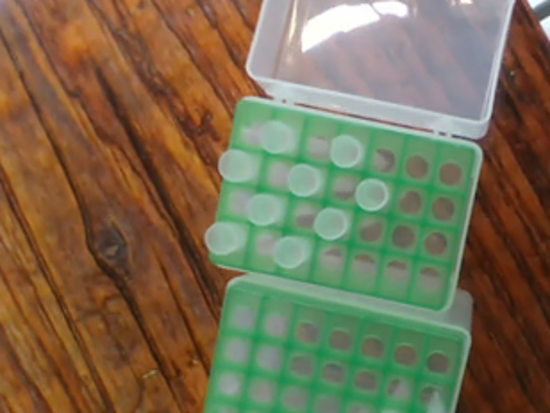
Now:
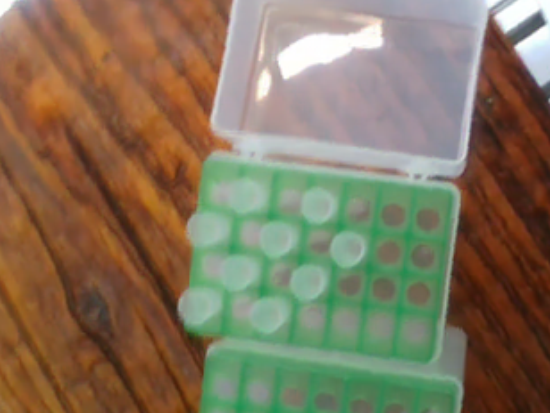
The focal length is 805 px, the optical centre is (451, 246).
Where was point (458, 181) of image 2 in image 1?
[480, 142]
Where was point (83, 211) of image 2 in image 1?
[108, 151]
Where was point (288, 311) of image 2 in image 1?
[309, 251]
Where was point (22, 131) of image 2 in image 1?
[54, 70]
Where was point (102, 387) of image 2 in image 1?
[114, 320]
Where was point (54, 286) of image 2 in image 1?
[75, 222]
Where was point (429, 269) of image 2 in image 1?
[448, 221]
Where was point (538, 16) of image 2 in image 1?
out of view
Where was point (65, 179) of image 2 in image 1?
[93, 119]
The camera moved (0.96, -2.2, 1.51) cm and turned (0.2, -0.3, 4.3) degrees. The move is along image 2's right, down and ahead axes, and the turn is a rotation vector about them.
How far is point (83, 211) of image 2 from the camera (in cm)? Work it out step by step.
Same point in image 1: (108, 151)
Lens distortion: small
Corrected for the turn = (108, 151) rotated by (-0.2, 0.3, -4.3) degrees = (107, 180)
Disparity in y = 180 - 211 = -31 px
Pixels from centre = 180 - 246 = -66 px
Depth = (focal length * move down - pixels from centre * move ahead) / disparity = (805 * (-2.2) - (-66) * 1.51) / (-31) = (-1771 - (-99.66)) / (-31) = -1671.34 / (-31) = 53.9 cm
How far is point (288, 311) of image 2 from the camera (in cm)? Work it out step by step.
Same point in image 1: (309, 251)
Lens distortion: small
Corrected for the turn = (309, 251) rotated by (-0.2, 0.3, -4.3) degrees = (314, 264)
Disparity in y = 264 - 311 = -47 px
Pixels from centre = 264 - 246 = 18 px
Depth = (focal length * move down - pixels from centre * move ahead) / disparity = (805 * (-2.2) - 18 * 1.51) / (-47) = (-1771 - 27.18) / (-47) = -1798.18 / (-47) = 38.3 cm
